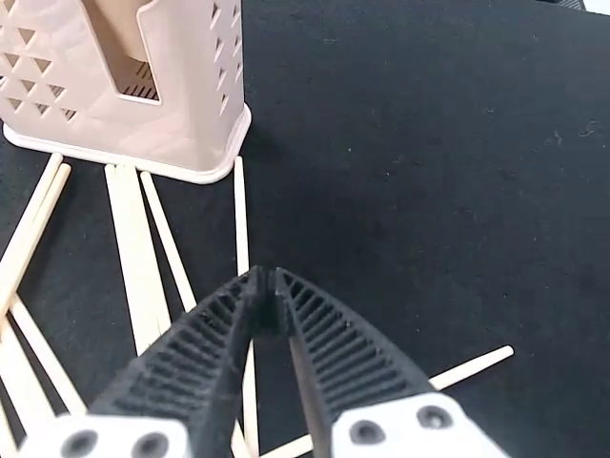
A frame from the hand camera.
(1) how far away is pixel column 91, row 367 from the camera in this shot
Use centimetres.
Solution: 19 centimetres.
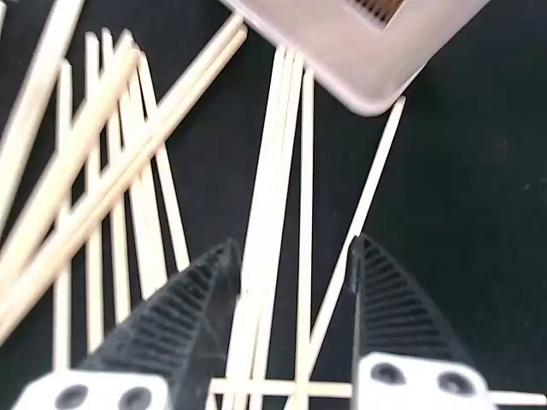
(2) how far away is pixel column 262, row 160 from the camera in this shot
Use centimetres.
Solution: 20 centimetres.
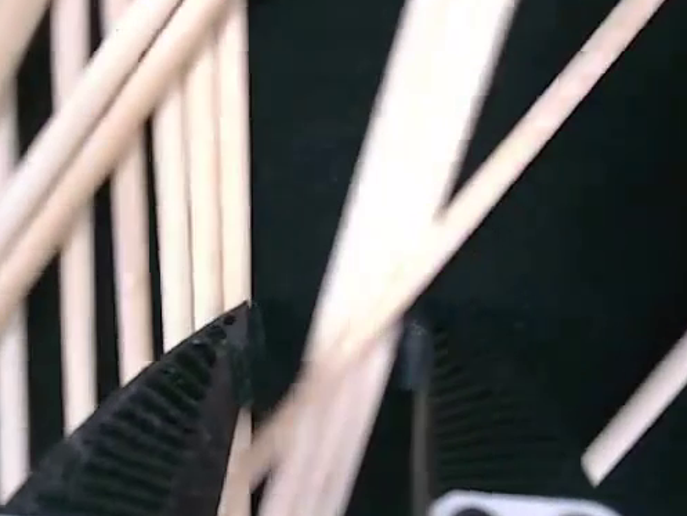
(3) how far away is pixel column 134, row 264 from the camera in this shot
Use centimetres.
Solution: 13 centimetres.
